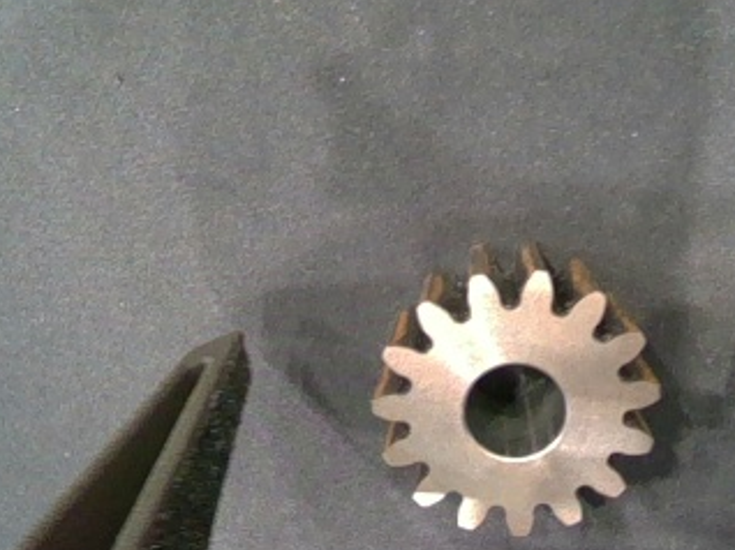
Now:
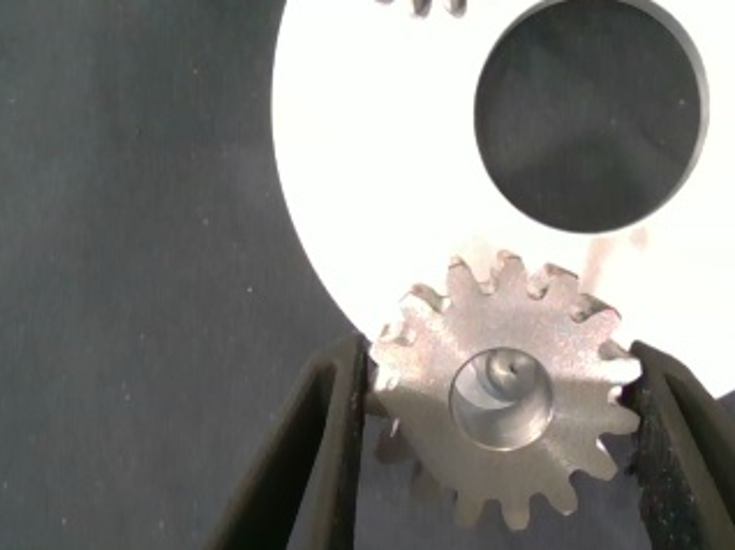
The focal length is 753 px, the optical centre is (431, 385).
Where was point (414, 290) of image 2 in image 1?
moved
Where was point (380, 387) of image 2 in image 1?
moved
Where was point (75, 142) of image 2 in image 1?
out of view
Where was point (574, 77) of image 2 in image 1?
out of view
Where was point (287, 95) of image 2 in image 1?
out of view
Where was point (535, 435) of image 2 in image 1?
moved
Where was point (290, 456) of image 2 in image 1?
on the gripper
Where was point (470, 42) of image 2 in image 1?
out of view
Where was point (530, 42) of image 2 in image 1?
out of view
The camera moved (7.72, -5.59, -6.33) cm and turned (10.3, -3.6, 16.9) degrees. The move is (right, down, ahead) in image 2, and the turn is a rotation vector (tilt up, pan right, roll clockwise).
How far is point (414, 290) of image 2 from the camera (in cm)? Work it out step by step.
Match in image 1: it moved, so can't triangulate
Estimated depth: about 10.9 cm
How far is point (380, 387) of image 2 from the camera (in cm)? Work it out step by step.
Match in image 1: it moved, so can't triangulate
Estimated depth: about 10.9 cm
